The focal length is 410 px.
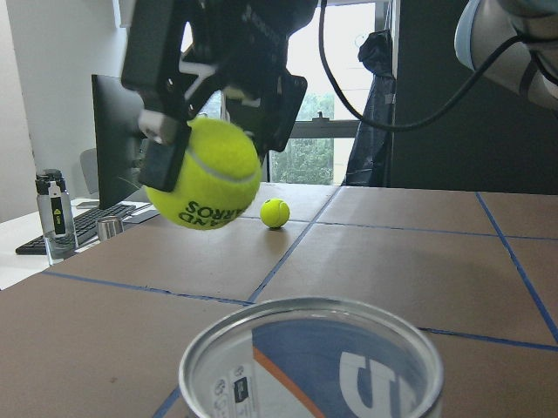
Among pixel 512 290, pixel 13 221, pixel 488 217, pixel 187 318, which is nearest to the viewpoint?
pixel 187 318

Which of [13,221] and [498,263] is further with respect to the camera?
[13,221]

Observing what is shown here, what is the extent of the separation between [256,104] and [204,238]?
587mm

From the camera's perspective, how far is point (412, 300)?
588 mm

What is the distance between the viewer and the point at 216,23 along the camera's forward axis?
27.8 centimetres

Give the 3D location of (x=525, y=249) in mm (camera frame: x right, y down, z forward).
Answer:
(463, 72, 763)

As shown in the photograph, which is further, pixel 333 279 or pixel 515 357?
pixel 333 279

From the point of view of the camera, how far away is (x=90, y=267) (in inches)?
29.09

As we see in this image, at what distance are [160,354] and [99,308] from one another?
0.167 metres

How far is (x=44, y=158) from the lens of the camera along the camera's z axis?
212.3 cm

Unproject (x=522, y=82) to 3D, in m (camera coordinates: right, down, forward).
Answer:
(0.244, -0.130, 0.405)

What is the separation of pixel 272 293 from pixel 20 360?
0.333 metres

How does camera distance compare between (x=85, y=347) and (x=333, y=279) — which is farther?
(x=333, y=279)

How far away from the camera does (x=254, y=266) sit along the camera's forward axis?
727mm

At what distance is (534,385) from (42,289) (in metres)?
0.692

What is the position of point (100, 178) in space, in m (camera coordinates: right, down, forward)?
(-0.417, -0.078, 0.946)

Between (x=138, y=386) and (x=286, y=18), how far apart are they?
1.265 ft

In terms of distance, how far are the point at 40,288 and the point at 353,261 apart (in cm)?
52.9

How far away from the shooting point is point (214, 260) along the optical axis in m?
0.755

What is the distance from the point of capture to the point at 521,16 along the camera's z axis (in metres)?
0.304

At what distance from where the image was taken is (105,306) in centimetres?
60.0

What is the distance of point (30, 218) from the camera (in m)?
1.395

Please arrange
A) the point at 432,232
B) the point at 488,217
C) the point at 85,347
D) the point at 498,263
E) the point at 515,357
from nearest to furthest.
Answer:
the point at 515,357 < the point at 85,347 < the point at 498,263 < the point at 432,232 < the point at 488,217
